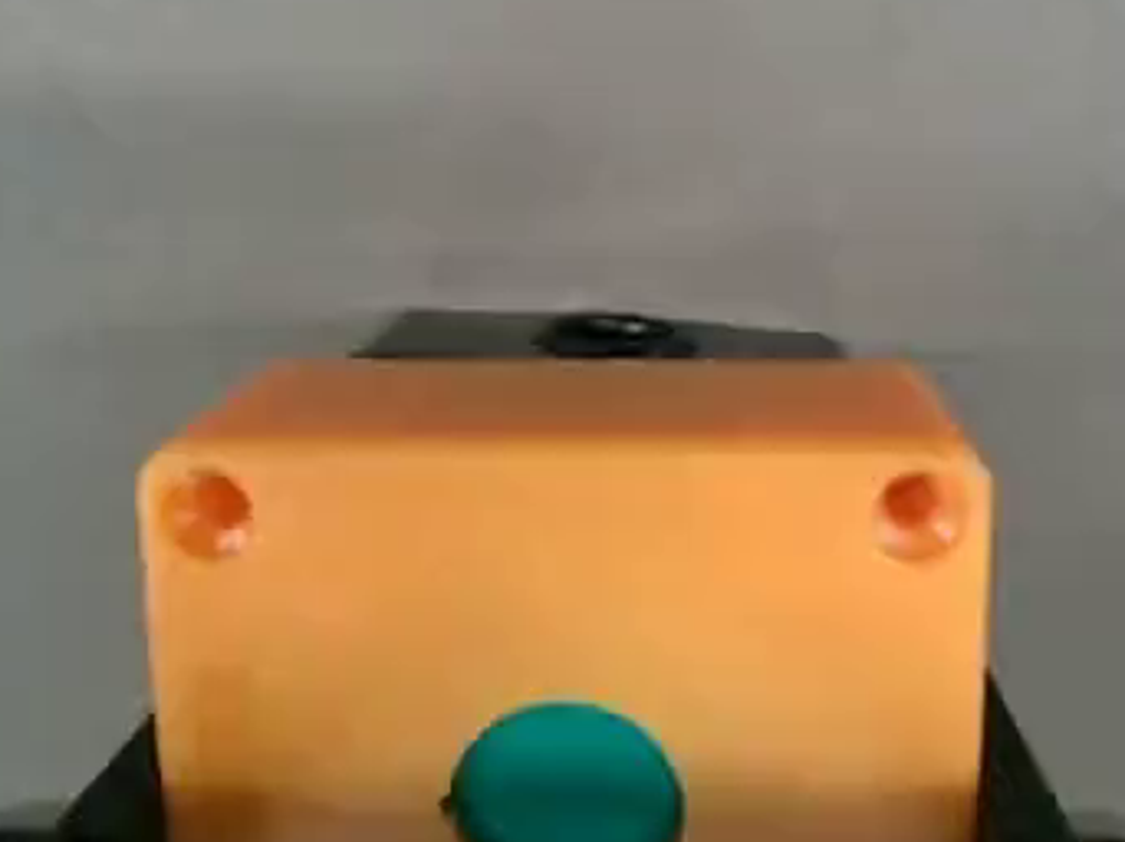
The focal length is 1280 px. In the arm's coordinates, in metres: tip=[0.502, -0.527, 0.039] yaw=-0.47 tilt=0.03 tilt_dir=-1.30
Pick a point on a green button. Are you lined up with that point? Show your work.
Green button: at (567, 800)
Going straight down, the gripper lands at: (599, 698)
Error right in the picture ≈ -0.001 m
Error up in the picture ≈ 0.008 m (measured parallel to the ground, though from here the point appears below the landing spot)
Picture right, in the arm's axes = (cos(yaw), sin(yaw)) = (cos(-0.47), sin(-0.47)) = (0.892, -0.453)
Picture up, in the arm's axes = (-sin(yaw), cos(yaw)) = (0.453, 0.892)
Move = error right × picture right + error up × picture up = -0.001 × (0.892, -0.453) + 0.008 × (0.453, 0.892) = (0.003, 0.008) m
Target = tip + move = (0.502, -0.527) + (0.003, 0.008) = (0.505, -0.519) m
Length of the move = √(0.003² + 0.008²) = 0.009 m
Lined up (within 0.02 m)? 0.009 < 0.02, so yes
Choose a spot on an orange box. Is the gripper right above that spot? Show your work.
Orange box: at (560, 662)
Going straight down, the gripper lands at: (599, 698)
Error right in the picture ≈ -0.001 m
Error up in the picture ≈ 0.022 m
Picture right, in the arm's axes = (cos(yaw), sin(yaw)) = (cos(-0.47), sin(-0.47)) = (0.892, -0.453)
Picture up, in the arm's axes = (-sin(yaw), cos(yaw)) = (0.453, 0.892)
Move = error right × picture right + error up × picture up = -0.001 × (0.892, -0.453) + 0.022 × (0.453, 0.892) = (0.009, 0.020) m
Target = tip + move = (0.502, -0.527) + (0.009, 0.020) = (0.511, -0.507) m
Length of the move = √(0.009² + 0.020²) = 0.022 m
Lined up (within 0.02 m)? 0.022 ≥ 0.02, so no
